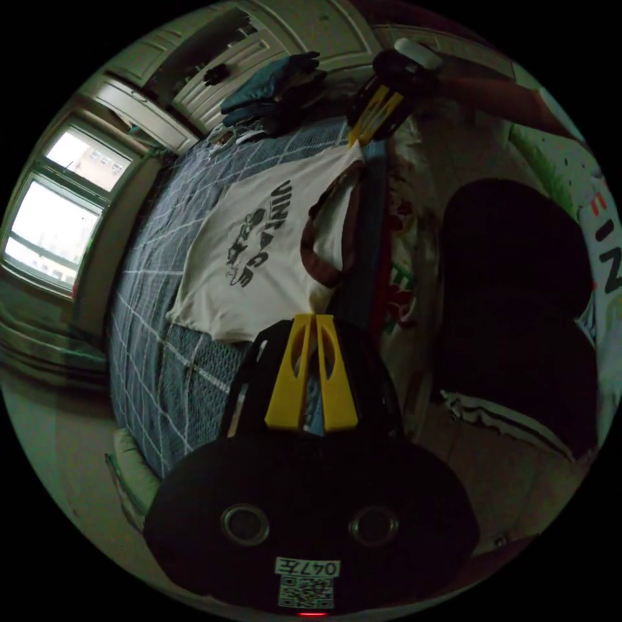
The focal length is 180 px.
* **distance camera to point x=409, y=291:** 8.2 in.
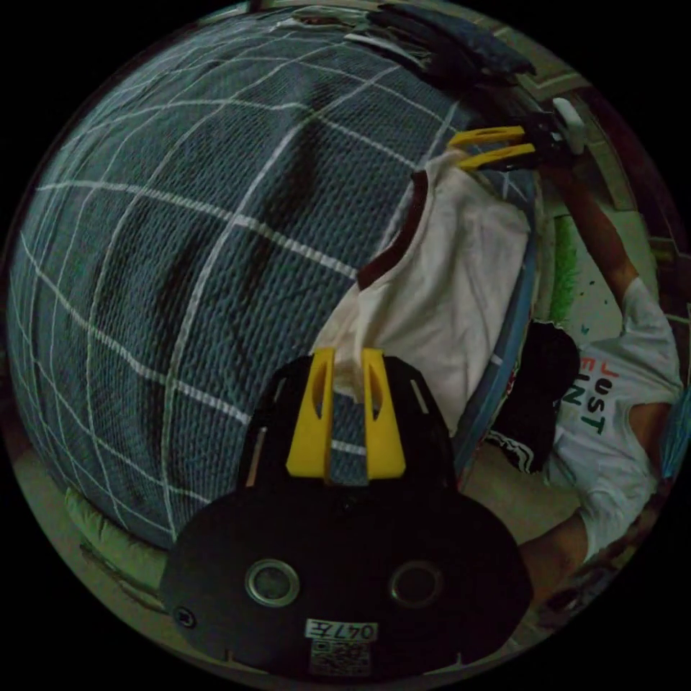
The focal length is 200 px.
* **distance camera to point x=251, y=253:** 7.6 in.
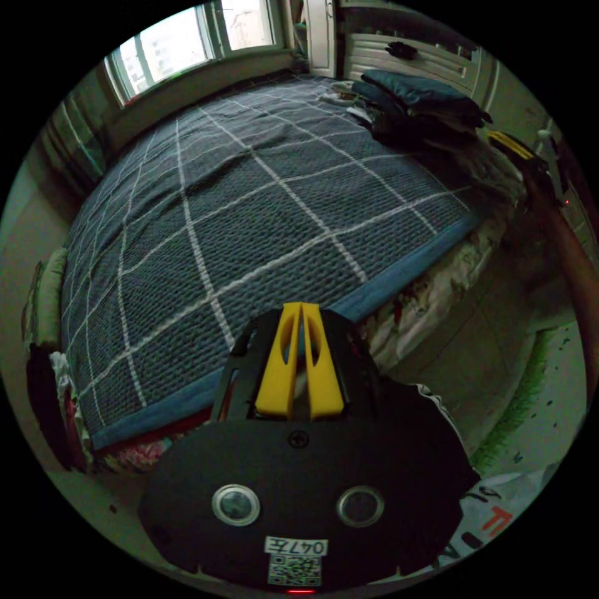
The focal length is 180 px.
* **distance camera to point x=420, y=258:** 9.8 in.
